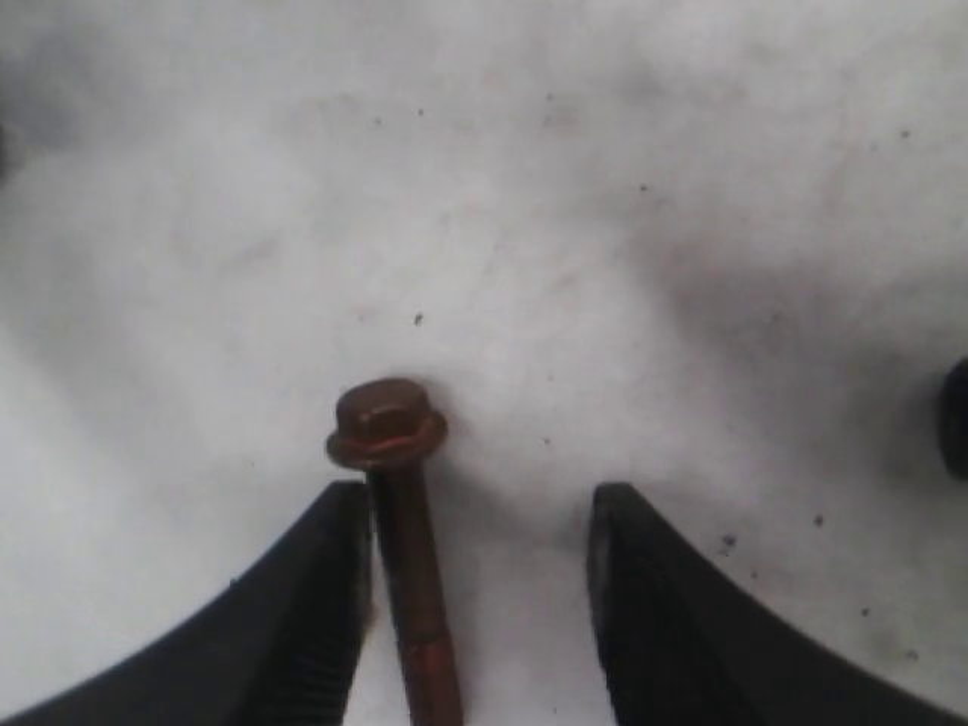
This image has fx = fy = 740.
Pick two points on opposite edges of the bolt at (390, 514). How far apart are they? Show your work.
Actual size ≈ 5.3 cm
Edges: (383, 378), (399, 659)
Size in the image = √((399 - 383)² + (659 - 378)²) = 281 px
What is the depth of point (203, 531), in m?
0.152
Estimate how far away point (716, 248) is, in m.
0.118
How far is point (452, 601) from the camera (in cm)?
14.4
